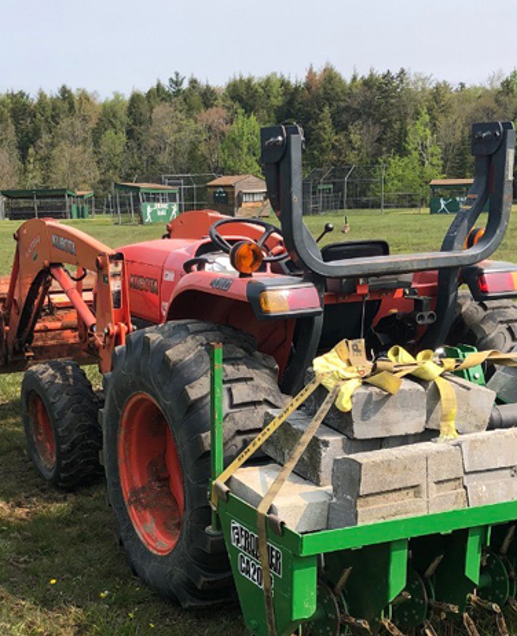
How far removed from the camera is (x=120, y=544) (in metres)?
4.60

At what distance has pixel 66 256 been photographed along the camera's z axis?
5880mm

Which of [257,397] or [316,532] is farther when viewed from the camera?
[257,397]

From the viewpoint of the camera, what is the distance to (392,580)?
3.06 meters

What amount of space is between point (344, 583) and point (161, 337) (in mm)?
1351

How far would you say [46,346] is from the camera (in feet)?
23.4

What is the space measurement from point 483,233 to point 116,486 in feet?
7.35

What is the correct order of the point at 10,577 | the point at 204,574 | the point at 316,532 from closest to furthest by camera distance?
the point at 316,532
the point at 204,574
the point at 10,577

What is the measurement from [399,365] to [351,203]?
72.6 metres

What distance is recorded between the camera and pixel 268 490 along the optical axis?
3.07 metres

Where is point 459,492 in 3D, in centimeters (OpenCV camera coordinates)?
(71, 61, 305)

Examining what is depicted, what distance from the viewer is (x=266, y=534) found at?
2.98m

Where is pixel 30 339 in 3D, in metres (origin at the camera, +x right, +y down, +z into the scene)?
(-1.83, 0.17, 6.98)

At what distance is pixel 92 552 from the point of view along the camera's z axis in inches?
185

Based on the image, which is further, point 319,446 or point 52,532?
point 52,532

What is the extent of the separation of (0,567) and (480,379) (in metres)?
2.65

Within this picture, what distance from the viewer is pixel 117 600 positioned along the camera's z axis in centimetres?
410

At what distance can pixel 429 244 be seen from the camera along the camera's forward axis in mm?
27668

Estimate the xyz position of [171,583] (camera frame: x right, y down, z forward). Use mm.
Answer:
(-387, 1172, 3815)

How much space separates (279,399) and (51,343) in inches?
153

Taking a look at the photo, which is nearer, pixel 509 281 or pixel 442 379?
pixel 442 379

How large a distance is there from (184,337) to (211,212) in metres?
2.91

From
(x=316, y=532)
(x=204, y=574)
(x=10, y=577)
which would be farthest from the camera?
(x=10, y=577)
